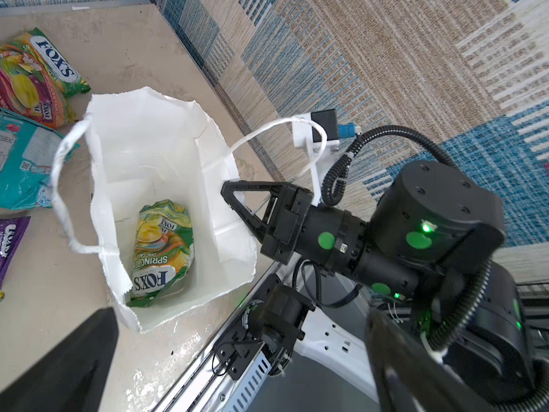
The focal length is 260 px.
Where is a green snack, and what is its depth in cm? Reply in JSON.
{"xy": [164, 249], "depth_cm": 40.5}
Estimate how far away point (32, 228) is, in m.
0.407
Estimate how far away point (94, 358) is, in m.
0.076
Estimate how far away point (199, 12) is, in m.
0.684
